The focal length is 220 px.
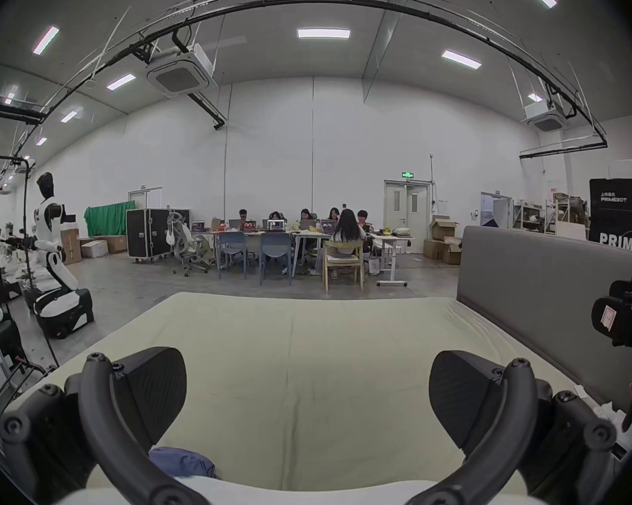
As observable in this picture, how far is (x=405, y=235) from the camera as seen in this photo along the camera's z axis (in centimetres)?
323.5

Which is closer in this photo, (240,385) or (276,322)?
(240,385)

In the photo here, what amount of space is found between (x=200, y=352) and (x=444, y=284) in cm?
370.6

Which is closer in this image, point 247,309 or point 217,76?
point 247,309

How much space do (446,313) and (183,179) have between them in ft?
24.14

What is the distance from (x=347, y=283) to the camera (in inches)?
135.01

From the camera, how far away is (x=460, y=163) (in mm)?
5809

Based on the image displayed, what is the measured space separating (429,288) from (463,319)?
233.1 centimetres

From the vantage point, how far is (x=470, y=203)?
6023 mm

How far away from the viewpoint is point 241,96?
542.9 centimetres

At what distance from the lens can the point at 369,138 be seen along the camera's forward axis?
18.741 ft

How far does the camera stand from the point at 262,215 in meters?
6.05

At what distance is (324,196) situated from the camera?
19.632 ft

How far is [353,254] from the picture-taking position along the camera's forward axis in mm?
3351

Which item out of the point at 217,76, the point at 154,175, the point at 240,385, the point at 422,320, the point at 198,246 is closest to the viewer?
the point at 240,385

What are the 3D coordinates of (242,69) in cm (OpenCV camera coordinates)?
(-213.0, -540.4, 468.0)

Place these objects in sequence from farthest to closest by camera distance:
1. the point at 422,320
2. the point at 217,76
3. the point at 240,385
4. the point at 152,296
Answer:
the point at 217,76, the point at 152,296, the point at 422,320, the point at 240,385

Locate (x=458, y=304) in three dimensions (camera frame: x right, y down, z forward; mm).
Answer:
(939, 347, 1215)

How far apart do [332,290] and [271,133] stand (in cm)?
500.0

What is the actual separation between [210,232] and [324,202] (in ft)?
10.74

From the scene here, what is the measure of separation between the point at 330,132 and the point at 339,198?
1.98m

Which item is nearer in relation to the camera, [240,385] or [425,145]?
[240,385]

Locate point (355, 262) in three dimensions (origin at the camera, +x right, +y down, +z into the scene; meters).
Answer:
(0.576, 0.145, 3.115)
